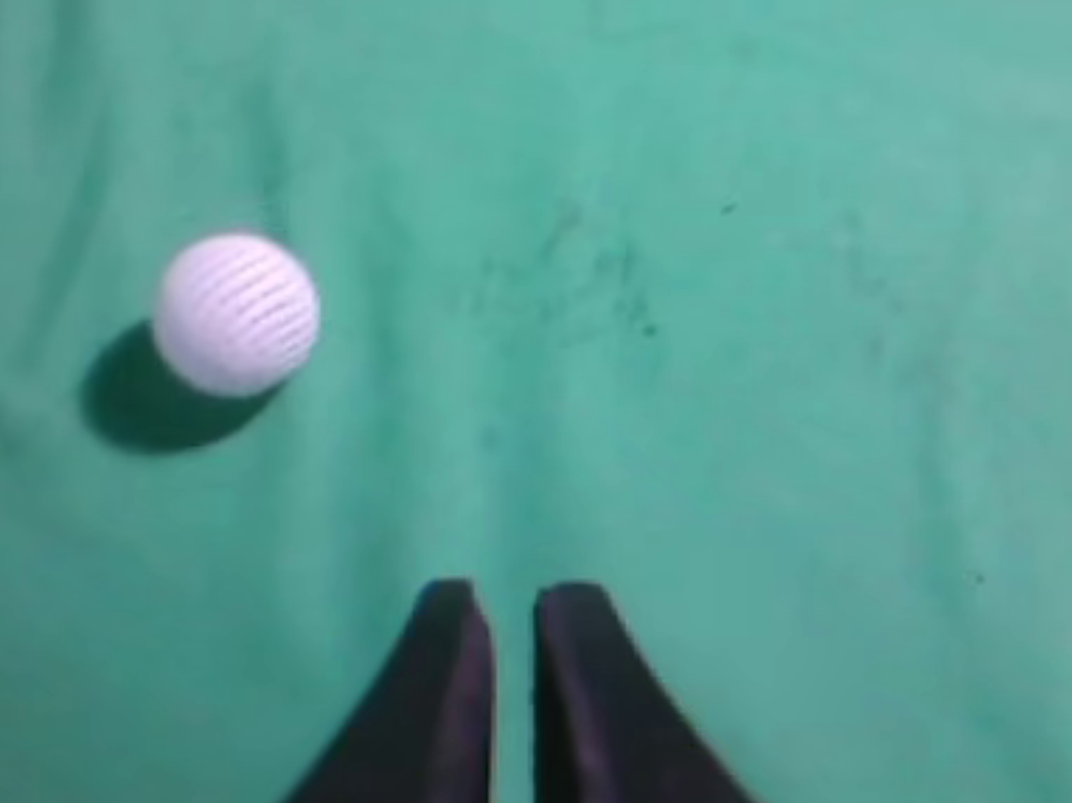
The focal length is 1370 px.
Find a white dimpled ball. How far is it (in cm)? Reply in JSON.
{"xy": [234, 324], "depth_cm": 32.0}
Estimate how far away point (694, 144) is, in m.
0.385
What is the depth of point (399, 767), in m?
0.084
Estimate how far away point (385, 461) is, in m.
0.341
